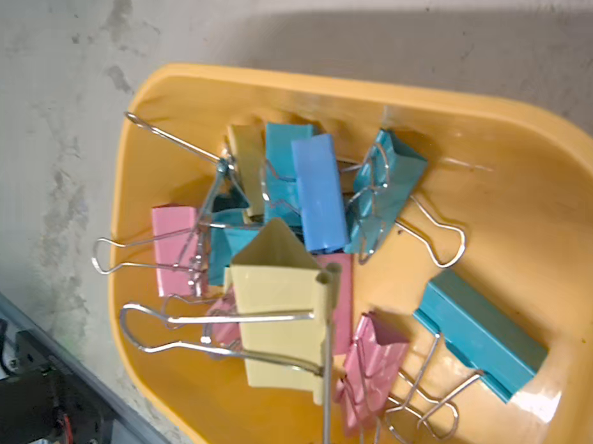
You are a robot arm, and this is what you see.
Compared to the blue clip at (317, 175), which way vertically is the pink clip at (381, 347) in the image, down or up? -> down
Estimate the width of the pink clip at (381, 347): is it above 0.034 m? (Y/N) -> N
